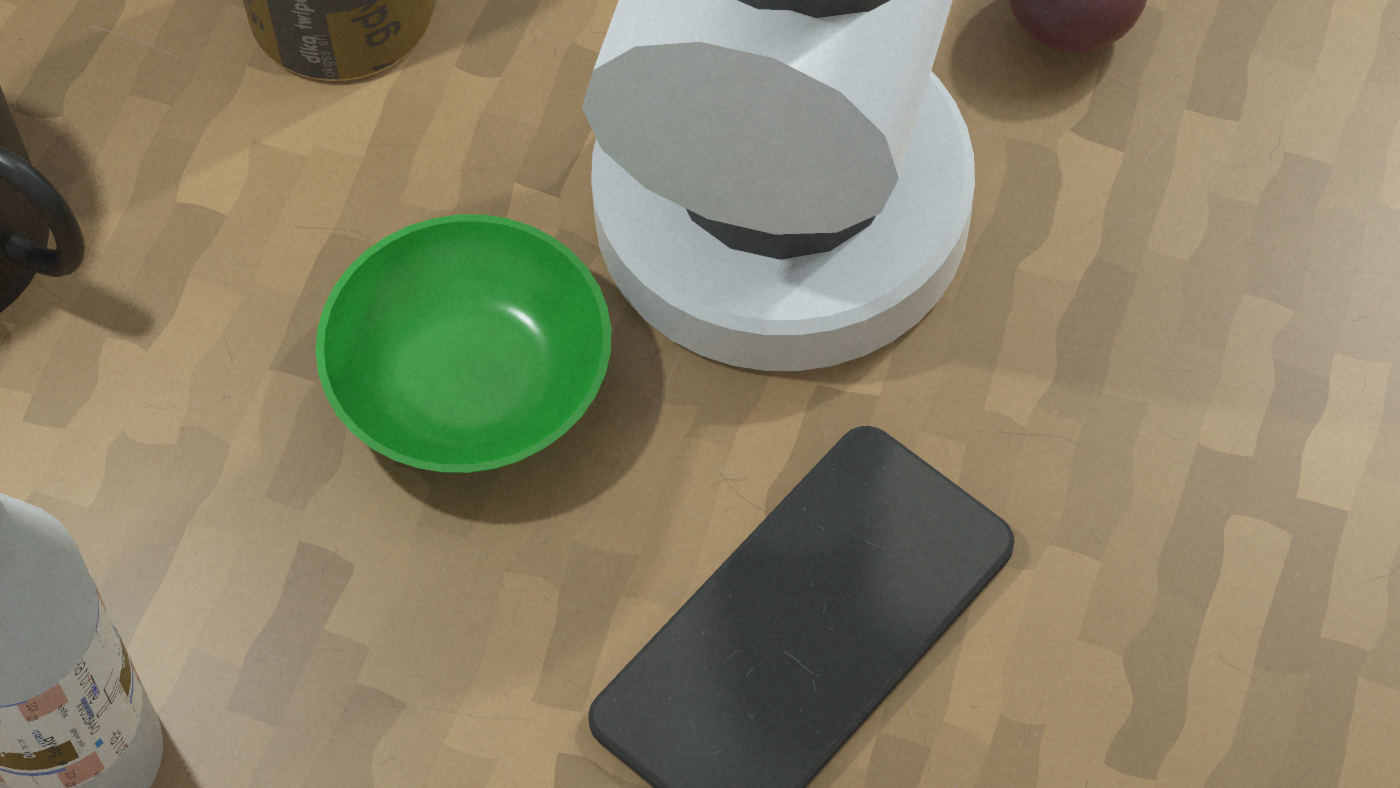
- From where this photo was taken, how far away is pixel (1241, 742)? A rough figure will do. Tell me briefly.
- Approximately 1018 mm.
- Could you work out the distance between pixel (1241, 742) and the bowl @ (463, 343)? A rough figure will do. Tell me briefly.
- That's roughly 317 mm.
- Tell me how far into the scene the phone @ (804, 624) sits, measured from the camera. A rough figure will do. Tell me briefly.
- Roughly 1032 mm from the viewpoint.
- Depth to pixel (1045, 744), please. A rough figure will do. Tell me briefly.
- 1019 mm from the camera.
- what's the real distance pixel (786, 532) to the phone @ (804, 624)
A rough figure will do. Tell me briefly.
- I get 36 mm.
